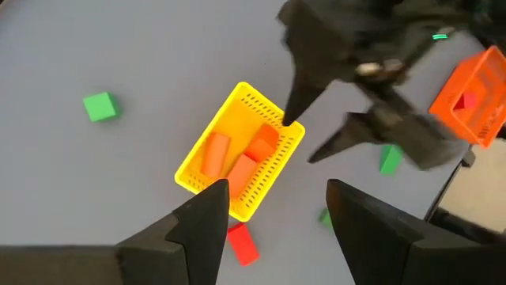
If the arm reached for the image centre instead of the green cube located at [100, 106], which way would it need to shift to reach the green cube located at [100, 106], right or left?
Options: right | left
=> left
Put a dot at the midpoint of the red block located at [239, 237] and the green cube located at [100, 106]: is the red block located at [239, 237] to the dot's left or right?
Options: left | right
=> right
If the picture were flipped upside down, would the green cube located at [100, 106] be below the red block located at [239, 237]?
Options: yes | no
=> yes
